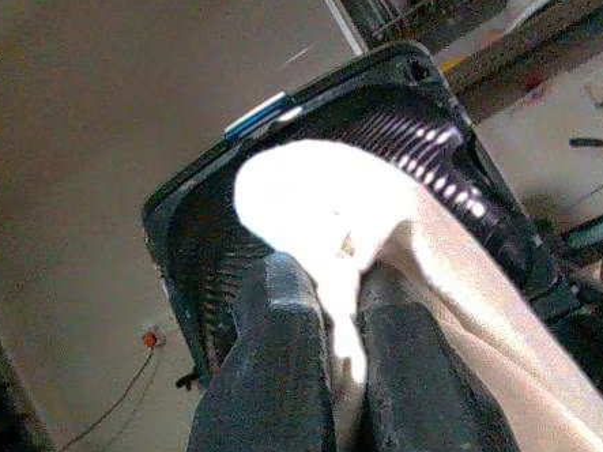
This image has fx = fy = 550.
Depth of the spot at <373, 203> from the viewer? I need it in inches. Roughly 3.7 in.
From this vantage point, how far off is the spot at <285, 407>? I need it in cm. The depth is 6.0 cm.
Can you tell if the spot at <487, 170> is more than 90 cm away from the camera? No
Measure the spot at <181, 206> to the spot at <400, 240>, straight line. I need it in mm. Close to 723 mm.
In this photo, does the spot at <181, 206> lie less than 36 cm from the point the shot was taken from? No
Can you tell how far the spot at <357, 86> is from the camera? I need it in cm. It's about 79.5 cm away.
